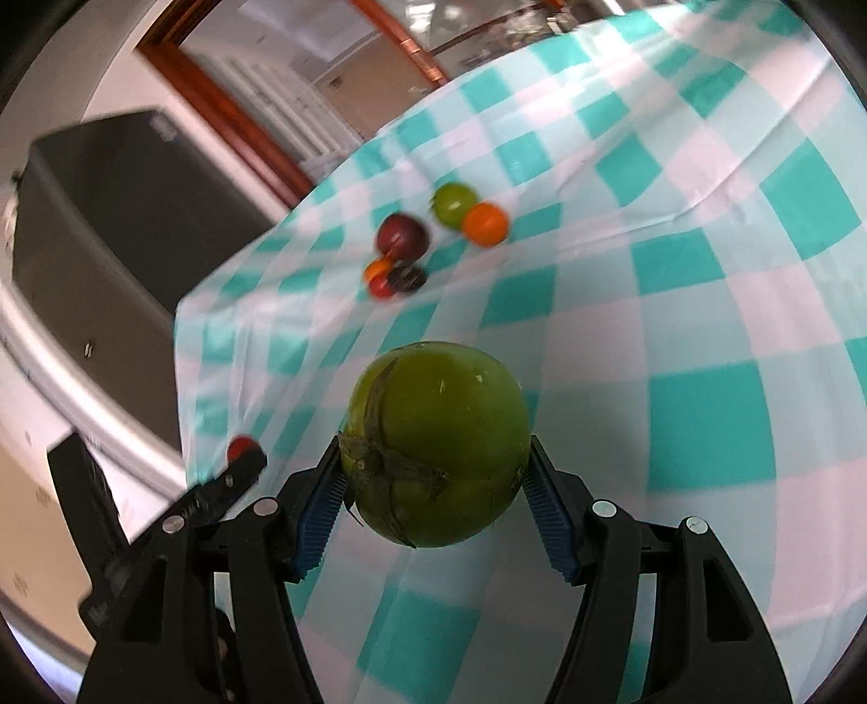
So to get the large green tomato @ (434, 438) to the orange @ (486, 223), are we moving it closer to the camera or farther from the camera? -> farther
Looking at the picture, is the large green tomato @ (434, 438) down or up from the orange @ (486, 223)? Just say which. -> down
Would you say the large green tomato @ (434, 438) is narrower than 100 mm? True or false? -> True.
